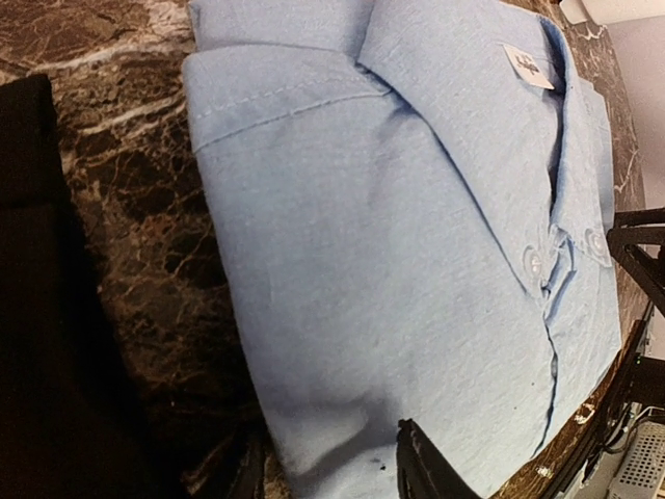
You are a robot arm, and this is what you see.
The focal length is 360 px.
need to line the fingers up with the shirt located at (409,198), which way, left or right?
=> right
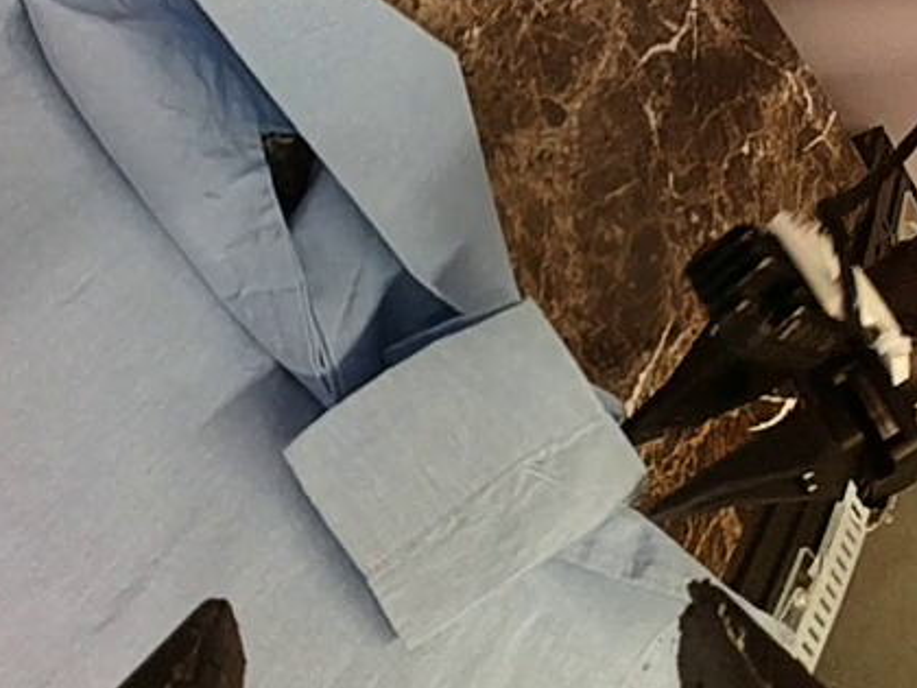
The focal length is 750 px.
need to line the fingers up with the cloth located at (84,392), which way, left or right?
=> left
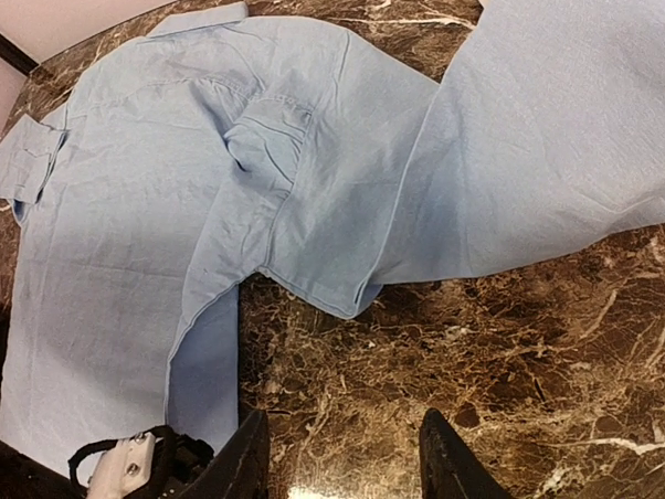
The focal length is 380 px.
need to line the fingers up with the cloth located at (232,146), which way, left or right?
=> left
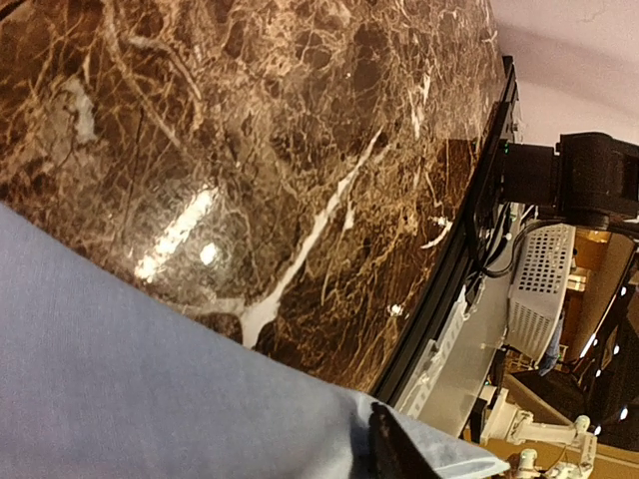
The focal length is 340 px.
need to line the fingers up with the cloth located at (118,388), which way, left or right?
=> left
